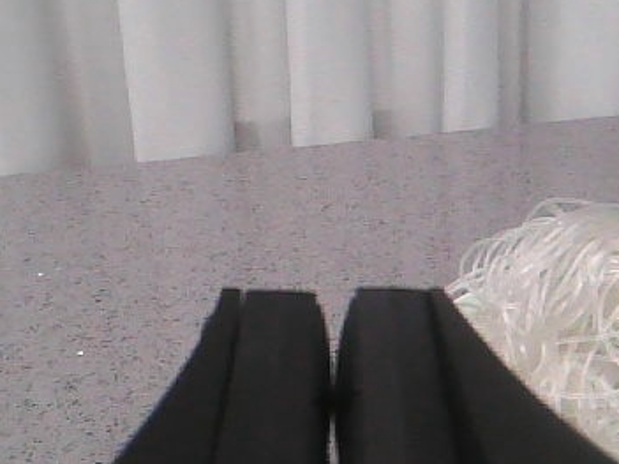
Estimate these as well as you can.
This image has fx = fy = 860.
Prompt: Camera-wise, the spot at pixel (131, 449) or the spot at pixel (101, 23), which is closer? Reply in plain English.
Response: The closer one is the spot at pixel (131, 449).

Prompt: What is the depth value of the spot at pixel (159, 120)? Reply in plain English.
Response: It's about 72.3 centimetres away.

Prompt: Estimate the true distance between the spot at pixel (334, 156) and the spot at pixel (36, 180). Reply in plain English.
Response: approx 24.3 centimetres

